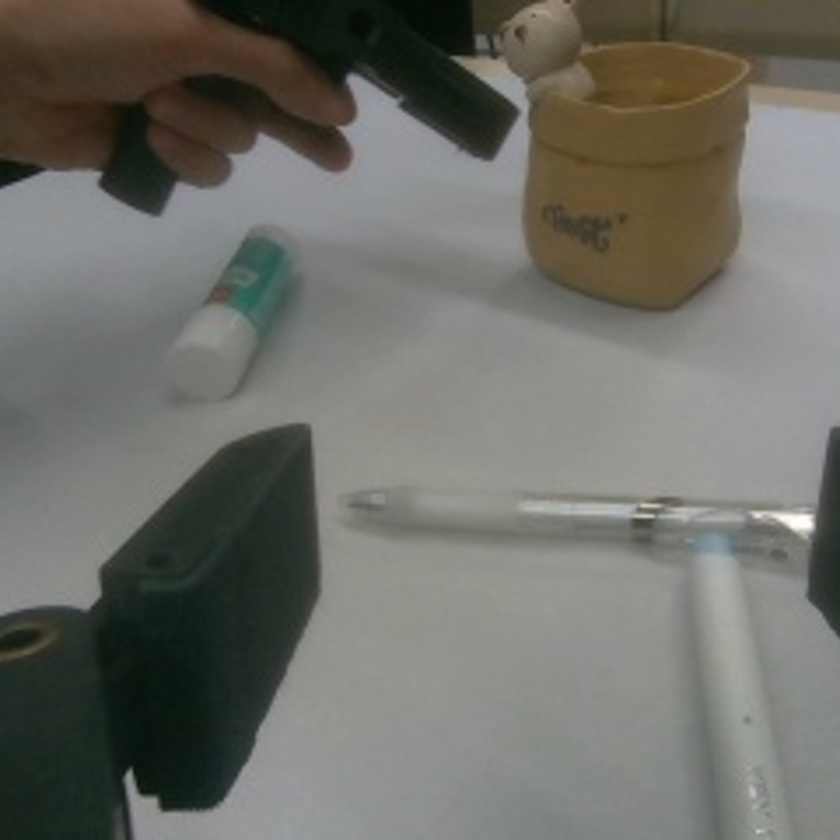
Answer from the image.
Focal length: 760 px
> How wide is the glue stick near 211,355, for grasping purposes, in inches?
0.9 inches.
> The white pen near 768,530 from the glue stick near 211,355, distance, in inches?
7.5 inches.
> How far does the tan pouch near 635,148 lie from the point of view of this shot, in inches?
9.9 inches.
> What depth would a depth sensor at the camera report for the glue stick near 211,355, in inches?
10.5 inches.
